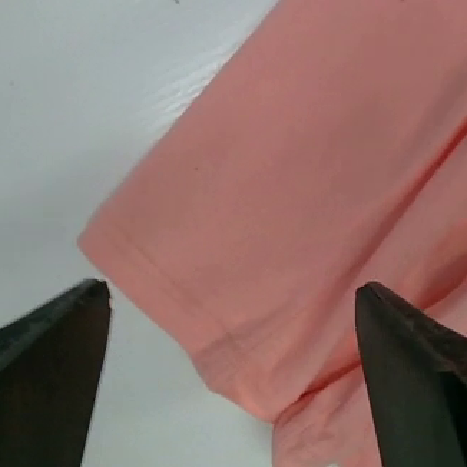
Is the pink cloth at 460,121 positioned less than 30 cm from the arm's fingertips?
Yes
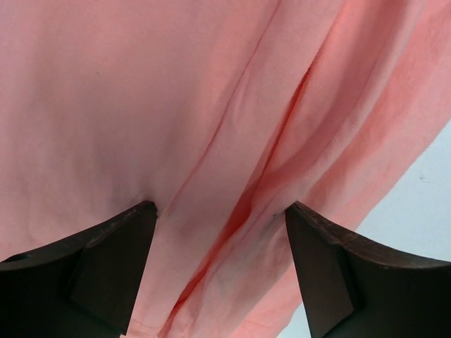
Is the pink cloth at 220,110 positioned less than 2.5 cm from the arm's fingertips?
No
